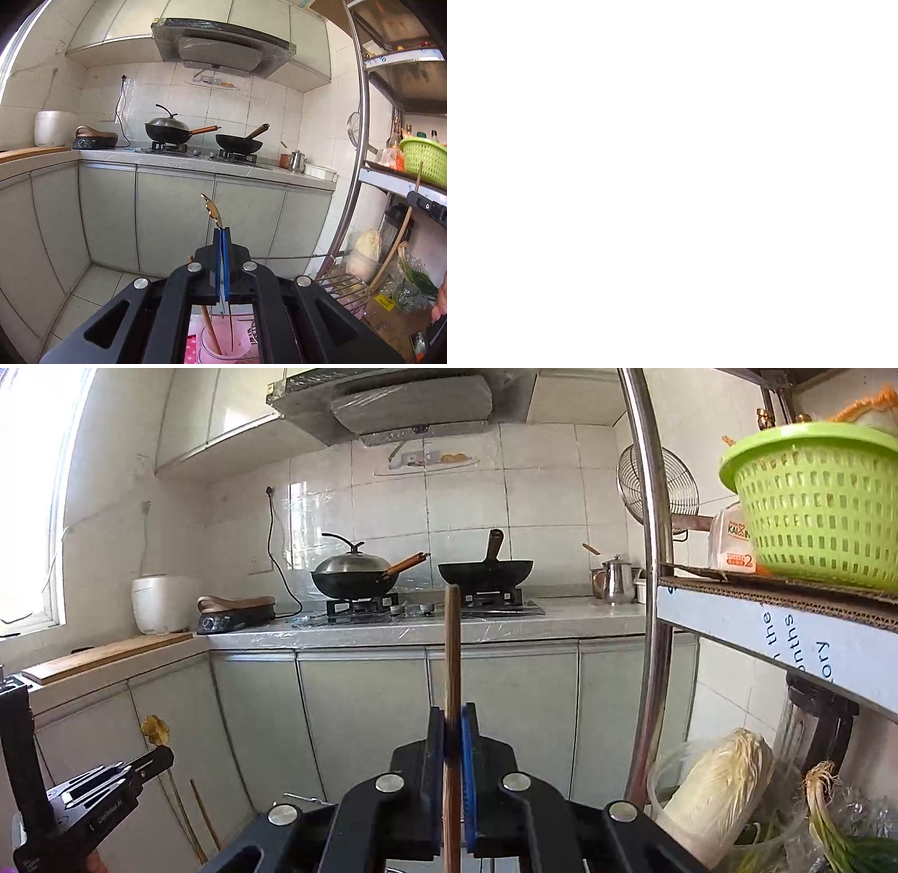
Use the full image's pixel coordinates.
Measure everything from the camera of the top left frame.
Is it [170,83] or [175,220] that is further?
[170,83]

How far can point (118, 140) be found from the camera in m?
1.170

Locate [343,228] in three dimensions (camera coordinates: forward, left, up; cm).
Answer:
(45.7, -40.6, -13.0)

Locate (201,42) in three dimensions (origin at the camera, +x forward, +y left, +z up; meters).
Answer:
(0.816, 0.131, 0.965)

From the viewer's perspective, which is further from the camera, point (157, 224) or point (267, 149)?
point (267, 149)

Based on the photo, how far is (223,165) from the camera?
2.671 ft

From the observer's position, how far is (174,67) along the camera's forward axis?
1125 mm

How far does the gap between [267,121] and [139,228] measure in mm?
1260

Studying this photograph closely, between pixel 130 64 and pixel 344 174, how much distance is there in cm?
185.8

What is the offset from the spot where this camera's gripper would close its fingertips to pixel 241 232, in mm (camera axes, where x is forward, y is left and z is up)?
(805, -108, -204)

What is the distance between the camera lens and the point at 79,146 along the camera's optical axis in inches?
26.59

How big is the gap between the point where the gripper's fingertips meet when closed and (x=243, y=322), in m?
0.297

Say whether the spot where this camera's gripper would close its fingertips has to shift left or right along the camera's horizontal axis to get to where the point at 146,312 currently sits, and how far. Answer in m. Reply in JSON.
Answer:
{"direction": "left", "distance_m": 0.031}

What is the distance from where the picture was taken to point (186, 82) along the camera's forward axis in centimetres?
117.9

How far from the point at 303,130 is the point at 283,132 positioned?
19.7 centimetres

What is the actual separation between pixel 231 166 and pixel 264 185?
0.682 feet

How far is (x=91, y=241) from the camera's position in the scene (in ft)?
2.684

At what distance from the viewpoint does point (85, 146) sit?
0.691 meters

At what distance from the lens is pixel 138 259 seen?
2.923ft

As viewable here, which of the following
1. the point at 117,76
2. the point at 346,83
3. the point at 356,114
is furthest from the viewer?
the point at 117,76

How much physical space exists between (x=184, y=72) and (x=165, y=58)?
21.0 cm

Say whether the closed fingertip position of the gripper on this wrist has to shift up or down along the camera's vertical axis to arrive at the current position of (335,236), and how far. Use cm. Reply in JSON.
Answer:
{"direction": "down", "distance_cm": 12.6}

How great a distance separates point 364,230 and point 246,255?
0.967 meters

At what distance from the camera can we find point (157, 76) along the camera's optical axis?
3.682 feet

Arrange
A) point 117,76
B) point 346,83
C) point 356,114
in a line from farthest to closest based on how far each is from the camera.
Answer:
point 117,76 > point 346,83 > point 356,114

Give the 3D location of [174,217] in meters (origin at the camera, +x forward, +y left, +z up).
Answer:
(0.854, 0.240, -0.143)

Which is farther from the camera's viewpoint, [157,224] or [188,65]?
[188,65]
